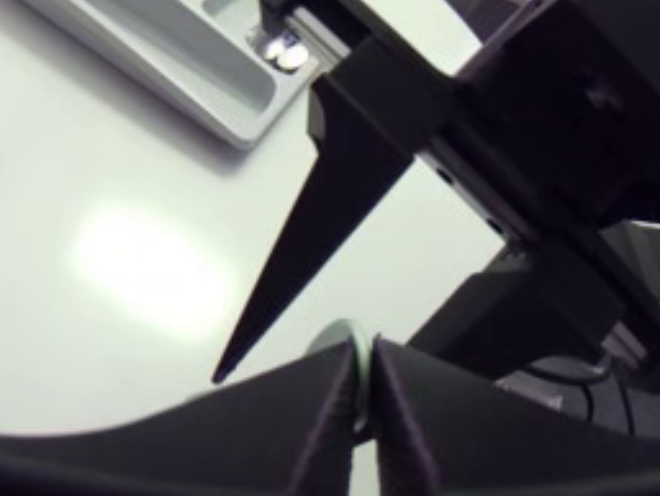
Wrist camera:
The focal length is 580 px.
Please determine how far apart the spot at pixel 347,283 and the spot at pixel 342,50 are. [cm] 31.4 centimeters
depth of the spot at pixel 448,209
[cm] 55.4 centimeters
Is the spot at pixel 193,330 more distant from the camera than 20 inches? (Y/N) N
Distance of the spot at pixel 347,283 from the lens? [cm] 45.5 centimeters
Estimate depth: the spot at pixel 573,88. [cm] 11.3 centimeters
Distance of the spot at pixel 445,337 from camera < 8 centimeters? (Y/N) N
